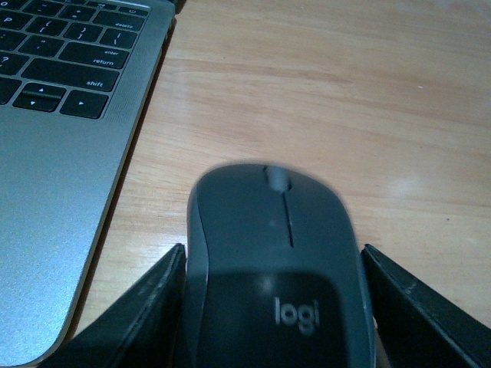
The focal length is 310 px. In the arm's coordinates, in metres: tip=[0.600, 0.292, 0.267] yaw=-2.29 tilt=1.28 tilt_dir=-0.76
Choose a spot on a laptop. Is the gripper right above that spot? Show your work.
Laptop: pixel (54, 153)
Going straight down, the gripper lands at: (269, 256)
Error right in the picture ≈ -0.083 m
Error up in the picture ≈ 0.037 m
Picture right, in the arm's axes = (cos(yaw), sin(yaw)) = (cos(-2.29), sin(-2.29)) = (-0.659, -0.752)
Picture up, in the arm's axes = (-sin(yaw), cos(yaw)) = (0.752, -0.659)
Move = error right * picture right + error up * picture up = -0.083 * (-0.659, -0.752) + 0.037 * (0.752, -0.659) = (0.083, 0.038) m
New position = tip + move = (0.600, 0.292) + (0.083, 0.038) = (0.683, 0.330) m
Distance to move = sqrt(0.083^2 + 0.038^2) = 0.091 m
Lined up (within 0.02 m)? 0.091 >= 0.02, so no
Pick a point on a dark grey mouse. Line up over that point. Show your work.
Dark grey mouse: pixel (272, 253)
Going straight down, the gripper lands at: (269, 256)
Error right in the picture ≈ -0.002 m
Error up in the picture ≈ -0.007 m
Picture right, in the arm's axes = (cos(yaw), sin(yaw)) = (cos(-2.29), sin(-2.29)) = (-0.659, -0.752)
Picture up, in the arm's axes = (-sin(yaw), cos(yaw)) = (0.752, -0.659)
Move = error right * picture right + error up * picture up = -0.002 * (-0.659, -0.752) + (-0.007) * (0.752, -0.659) = (-0.004, 0.006) m
New position = tip + move = (0.600, 0.292) + (-0.004, 0.006) = (0.596, 0.298) m
Distance to move = sqrt((-0.004)^2 + 0.006^2) = 0.007 m
Already lined up (within 0.02 m)? 0.007 < 0.02, so yes
